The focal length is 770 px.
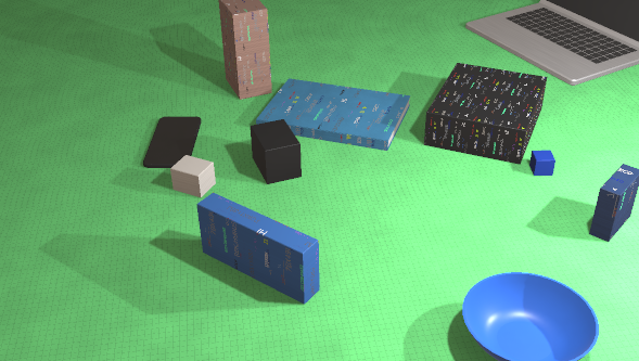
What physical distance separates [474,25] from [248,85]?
0.55 m

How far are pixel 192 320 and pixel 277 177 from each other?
0.32 meters

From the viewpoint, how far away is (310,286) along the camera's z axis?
995 millimetres

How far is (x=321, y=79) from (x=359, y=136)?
0.833 ft

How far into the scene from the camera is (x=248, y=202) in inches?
46.57

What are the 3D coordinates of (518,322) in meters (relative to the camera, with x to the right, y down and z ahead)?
(0.246, 0.176, 0.963)

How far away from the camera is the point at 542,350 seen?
3.033 ft

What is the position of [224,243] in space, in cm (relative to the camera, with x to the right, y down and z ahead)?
(-13.0, 8.5, 104.1)

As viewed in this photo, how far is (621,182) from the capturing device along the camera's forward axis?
1.07 metres

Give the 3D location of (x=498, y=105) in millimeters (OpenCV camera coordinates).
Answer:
(296, -124, 1286)

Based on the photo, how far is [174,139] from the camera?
1.32 m

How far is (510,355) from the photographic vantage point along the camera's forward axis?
919 millimetres

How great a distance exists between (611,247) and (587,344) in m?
0.23

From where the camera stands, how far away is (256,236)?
98.9 cm

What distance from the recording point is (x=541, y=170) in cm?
122.4

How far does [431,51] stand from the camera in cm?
160.7
